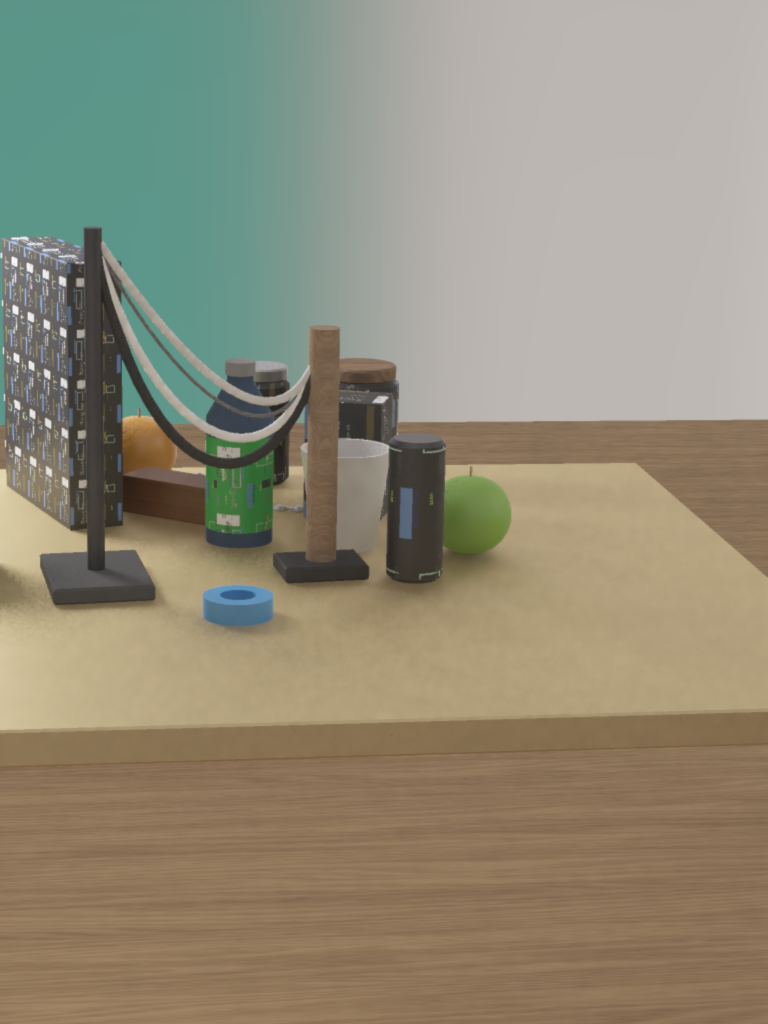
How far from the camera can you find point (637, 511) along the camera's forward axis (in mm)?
2286

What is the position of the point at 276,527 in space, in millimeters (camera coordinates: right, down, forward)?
(-110, 16, 2186)

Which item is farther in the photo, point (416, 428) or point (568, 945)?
point (416, 428)

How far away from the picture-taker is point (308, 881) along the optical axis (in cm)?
335.3

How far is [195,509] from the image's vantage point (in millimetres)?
2188

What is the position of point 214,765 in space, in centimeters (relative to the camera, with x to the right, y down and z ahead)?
(-30.3, 45.3, 383.1)

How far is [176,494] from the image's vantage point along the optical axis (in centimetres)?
219.6

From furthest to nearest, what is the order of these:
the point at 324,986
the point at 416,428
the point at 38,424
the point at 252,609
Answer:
the point at 416,428 > the point at 324,986 > the point at 38,424 > the point at 252,609

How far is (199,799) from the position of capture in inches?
144.62

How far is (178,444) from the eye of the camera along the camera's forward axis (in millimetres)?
1953

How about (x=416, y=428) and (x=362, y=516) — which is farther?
(x=416, y=428)

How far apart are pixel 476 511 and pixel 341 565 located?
153mm

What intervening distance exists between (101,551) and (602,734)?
0.538m

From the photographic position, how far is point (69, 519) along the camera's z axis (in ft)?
7.059

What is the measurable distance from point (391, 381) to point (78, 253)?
372 mm

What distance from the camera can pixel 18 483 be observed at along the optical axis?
2293mm

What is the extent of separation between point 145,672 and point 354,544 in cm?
41.1
